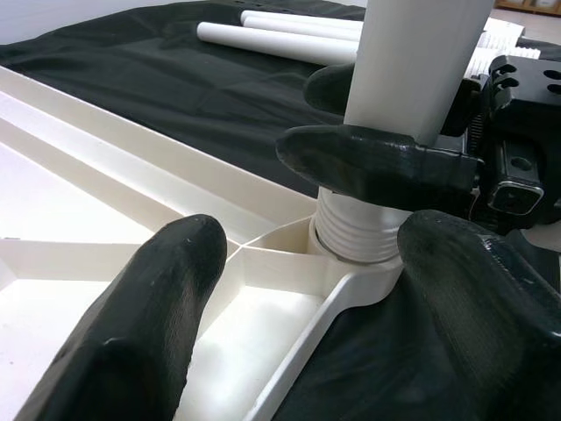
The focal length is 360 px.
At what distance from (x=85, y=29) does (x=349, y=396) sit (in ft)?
1.928

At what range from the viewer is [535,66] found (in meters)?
0.121

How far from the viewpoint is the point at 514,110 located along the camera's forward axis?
0.106 meters

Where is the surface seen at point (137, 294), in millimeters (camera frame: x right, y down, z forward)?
(-25, 14, 61)

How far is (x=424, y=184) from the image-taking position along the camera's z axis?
108mm

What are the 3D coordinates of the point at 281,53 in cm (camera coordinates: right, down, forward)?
(-0.4, -21.1, 48.0)

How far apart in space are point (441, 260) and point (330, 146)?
0.050 meters

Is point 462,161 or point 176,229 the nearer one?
point 176,229

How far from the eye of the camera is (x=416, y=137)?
11.8 cm

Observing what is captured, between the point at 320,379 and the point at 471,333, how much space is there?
11.0cm

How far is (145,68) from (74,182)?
0.230 metres

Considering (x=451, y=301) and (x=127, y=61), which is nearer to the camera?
(x=451, y=301)

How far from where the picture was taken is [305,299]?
191 millimetres

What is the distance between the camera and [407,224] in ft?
0.320

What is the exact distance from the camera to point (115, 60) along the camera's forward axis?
17.65 inches

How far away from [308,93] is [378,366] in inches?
5.33

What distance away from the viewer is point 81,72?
413 millimetres

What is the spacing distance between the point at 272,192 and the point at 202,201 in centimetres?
5.6

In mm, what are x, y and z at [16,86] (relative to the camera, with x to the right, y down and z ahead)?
(-264, -122, 351)

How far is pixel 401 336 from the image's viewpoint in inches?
7.07

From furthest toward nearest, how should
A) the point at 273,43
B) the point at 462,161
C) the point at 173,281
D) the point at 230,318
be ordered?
the point at 273,43
the point at 230,318
the point at 462,161
the point at 173,281

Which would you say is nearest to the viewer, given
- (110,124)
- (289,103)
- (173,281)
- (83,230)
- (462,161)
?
(173,281)

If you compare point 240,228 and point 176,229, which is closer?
point 176,229
